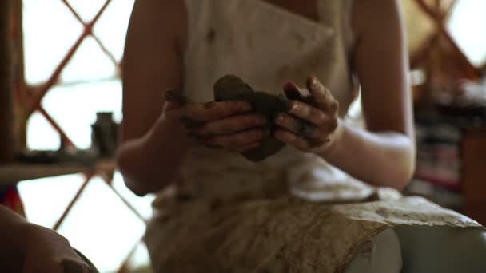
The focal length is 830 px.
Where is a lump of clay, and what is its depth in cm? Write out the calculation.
Location: (258, 107)
Endpoints: (230, 75), (278, 150)
Size in the image = sqrt((278 - 230)^2 + (150 - 75)^2) = 89 px
True size ≈ 12.0 cm
Depth = focal length * true size / size in the image = 830 * 12.0 / 89 = 111.9 cm
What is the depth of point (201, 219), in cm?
142.7
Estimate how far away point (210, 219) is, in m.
1.41
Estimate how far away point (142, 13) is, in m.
1.19
